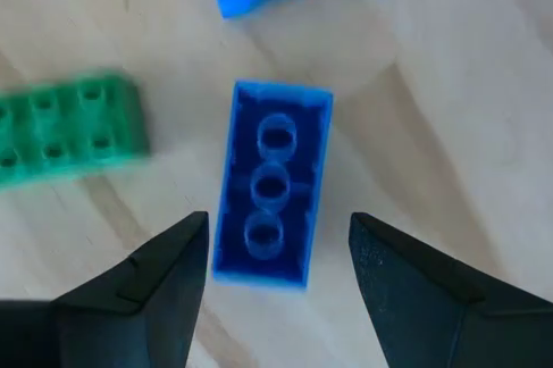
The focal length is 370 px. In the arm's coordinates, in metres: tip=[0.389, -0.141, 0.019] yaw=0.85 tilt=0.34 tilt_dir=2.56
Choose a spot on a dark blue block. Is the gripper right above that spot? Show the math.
Dark blue block: at (271, 200)
Where the gripper would land: (285, 226)
Error right in the picture ~ -0.004 m
Error up in the picture ~ 0.008 m
Picture right, in the arm's axes = (cos(yaw), sin(yaw)) = (cos(0.85), sin(0.85)) = (0.660, 0.751)
Picture up, in the arm's axes = (-sin(yaw), cos(yaw)) = (-0.751, 0.660)
Move = error right * picture right + error up * picture up = -0.004 * (0.660, 0.751) + 0.008 * (-0.751, 0.660) = (-0.009, 0.002) m
New position = tip + move = (0.389, -0.141) + (-0.009, 0.002) = (0.380, -0.139) m
Distance to move = sqrt((-0.009)**2 + 0.002**2) = 0.009 m
Lined up (within 0.02 m)? 0.009 < 0.02, so yes
